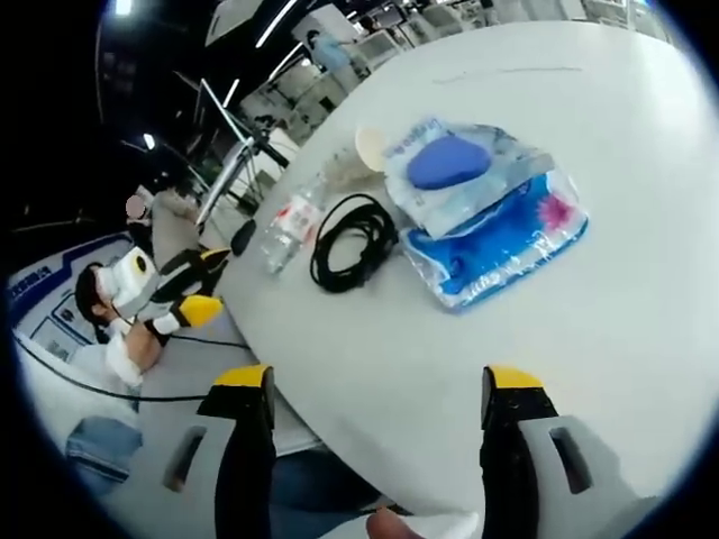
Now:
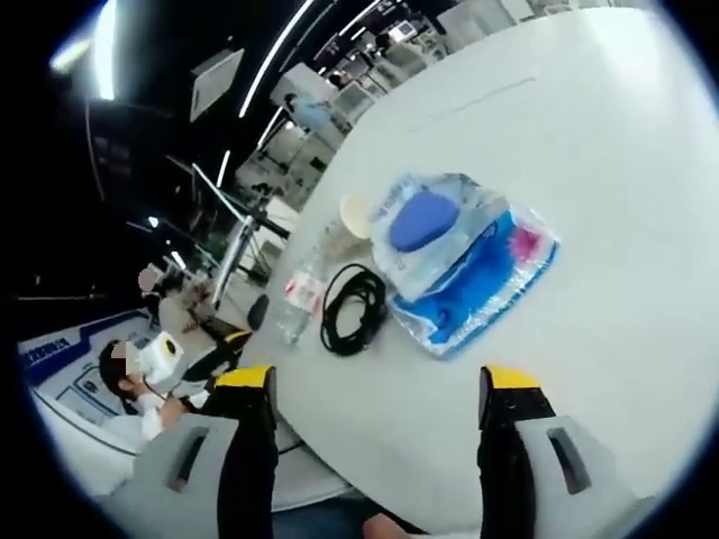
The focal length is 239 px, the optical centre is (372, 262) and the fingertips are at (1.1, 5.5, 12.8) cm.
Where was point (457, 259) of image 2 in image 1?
[487, 206]
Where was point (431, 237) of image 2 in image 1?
[457, 180]
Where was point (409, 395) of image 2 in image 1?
[406, 347]
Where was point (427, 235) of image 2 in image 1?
[451, 177]
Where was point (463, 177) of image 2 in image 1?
[498, 131]
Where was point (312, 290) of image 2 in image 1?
[308, 217]
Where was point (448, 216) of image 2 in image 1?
[479, 163]
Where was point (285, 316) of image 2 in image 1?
[273, 240]
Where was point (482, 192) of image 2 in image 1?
[524, 147]
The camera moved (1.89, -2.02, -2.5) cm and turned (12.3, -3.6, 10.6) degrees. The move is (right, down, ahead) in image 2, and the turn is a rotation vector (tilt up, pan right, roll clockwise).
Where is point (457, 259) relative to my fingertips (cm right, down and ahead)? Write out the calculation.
Match in image 1: (487, 206)
Lens distortion: too large to triangulate
Depth ~ 17.5 cm
Right of the camera ~ 6.5 cm
Down from the camera ~ -0.2 cm
From the fingertips = (right, down, depth) - fingertips = (6.5, -0.2, 17.5) - (1.1, 5.5, 12.8) = (5.4, -5.7, 4.7) cm
Is that point where the fingertips would close? no
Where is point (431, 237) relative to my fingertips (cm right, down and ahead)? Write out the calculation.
Match in image 1: (457, 180)
Lens distortion: too large to triangulate
Depth ~ 20.8 cm
Right of the camera ~ 5.4 cm
Down from the camera ~ -2.3 cm
From the fingertips = (right, down, depth) - fingertips = (5.4, -2.3, 20.8) - (1.1, 5.5, 12.8) = (4.3, -7.8, 8.0) cm
Is that point where the fingertips would close? no
